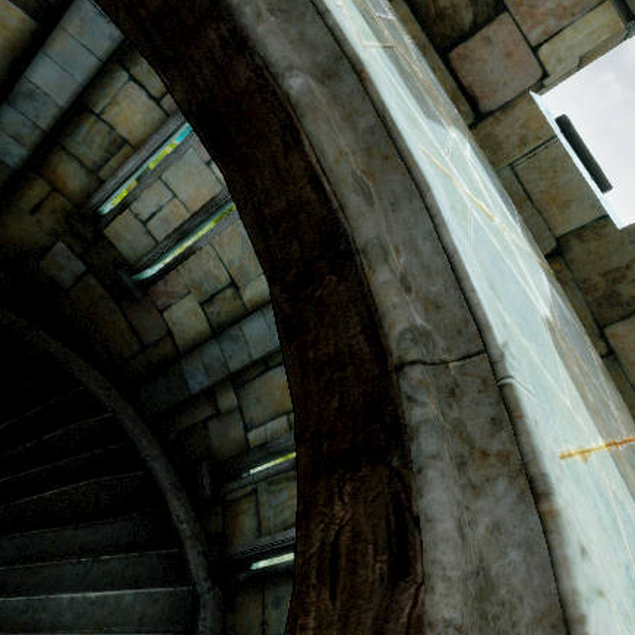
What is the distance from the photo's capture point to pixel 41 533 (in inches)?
184

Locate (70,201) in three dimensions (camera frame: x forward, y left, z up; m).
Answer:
(5.68, 3.02, 1.44)

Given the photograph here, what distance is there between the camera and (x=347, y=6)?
2082 millimetres

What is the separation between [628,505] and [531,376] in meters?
0.72

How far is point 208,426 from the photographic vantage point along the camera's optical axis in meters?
5.93

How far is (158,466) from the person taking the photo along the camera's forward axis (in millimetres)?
6059

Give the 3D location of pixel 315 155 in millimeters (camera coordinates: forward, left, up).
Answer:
(1547, 7, 554)

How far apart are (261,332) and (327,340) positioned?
3.85m

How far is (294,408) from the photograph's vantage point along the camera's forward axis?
1.52m

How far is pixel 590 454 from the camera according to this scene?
5.57 feet

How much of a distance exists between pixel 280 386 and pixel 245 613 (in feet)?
7.14

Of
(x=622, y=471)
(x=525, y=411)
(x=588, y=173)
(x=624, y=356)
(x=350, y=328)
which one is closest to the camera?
(x=525, y=411)

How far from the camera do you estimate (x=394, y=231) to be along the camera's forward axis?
1.42m

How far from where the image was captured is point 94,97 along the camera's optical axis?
15.6 ft

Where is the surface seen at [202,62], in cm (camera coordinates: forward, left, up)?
(164, 42, 94)

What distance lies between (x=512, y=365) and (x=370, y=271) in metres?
0.45

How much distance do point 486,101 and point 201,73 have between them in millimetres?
2954

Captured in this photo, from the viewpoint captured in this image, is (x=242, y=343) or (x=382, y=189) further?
(x=242, y=343)

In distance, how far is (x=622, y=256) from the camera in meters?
3.40

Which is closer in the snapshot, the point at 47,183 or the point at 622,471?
the point at 622,471

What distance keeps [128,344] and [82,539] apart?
2.43 meters

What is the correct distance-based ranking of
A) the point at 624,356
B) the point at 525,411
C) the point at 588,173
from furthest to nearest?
the point at 588,173 > the point at 624,356 > the point at 525,411

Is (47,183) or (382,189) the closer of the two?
(382,189)
